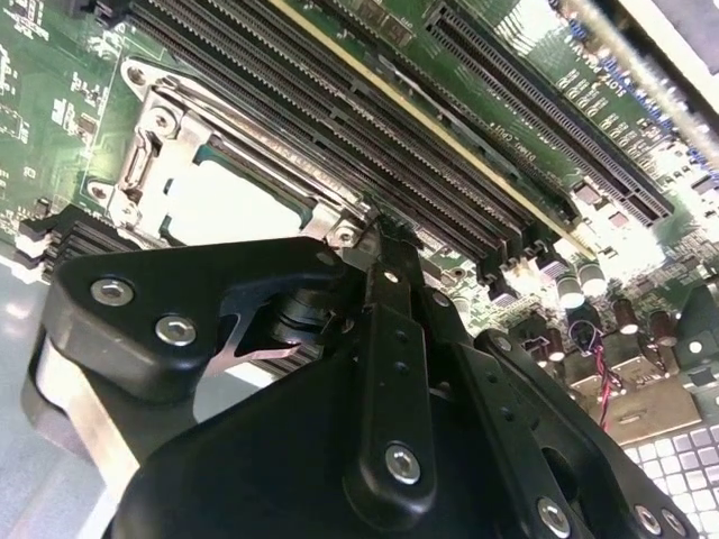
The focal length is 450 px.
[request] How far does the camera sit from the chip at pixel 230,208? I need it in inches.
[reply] 6.1 in
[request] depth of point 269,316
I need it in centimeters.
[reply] 11.0 cm
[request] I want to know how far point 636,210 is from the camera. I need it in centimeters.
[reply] 12.8 cm
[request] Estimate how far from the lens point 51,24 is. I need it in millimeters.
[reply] 127 mm
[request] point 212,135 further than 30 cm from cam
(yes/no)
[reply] no
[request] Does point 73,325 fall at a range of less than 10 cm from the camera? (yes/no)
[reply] yes
